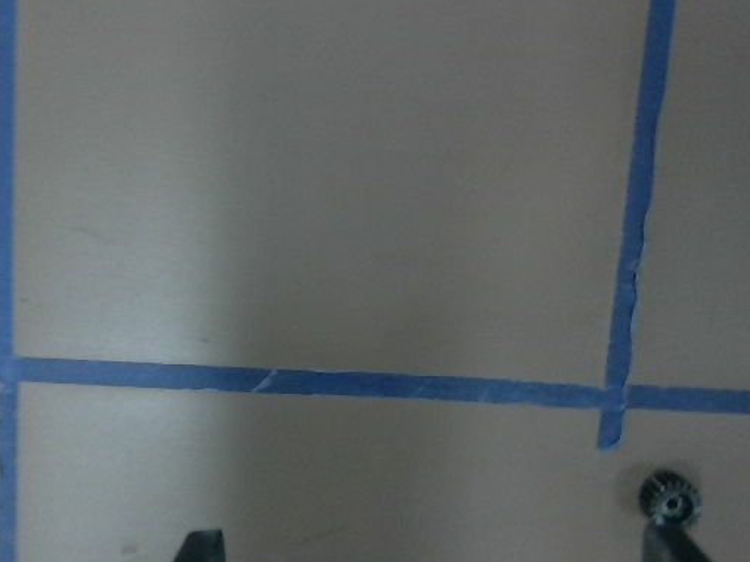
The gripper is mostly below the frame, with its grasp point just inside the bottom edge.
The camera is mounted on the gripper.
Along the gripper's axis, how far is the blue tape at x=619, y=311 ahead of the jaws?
Approx. 4.6 in

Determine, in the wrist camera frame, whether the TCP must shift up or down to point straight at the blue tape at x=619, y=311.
Up

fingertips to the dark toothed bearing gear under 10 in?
Yep

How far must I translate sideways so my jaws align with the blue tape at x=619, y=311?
Right 3.3 in

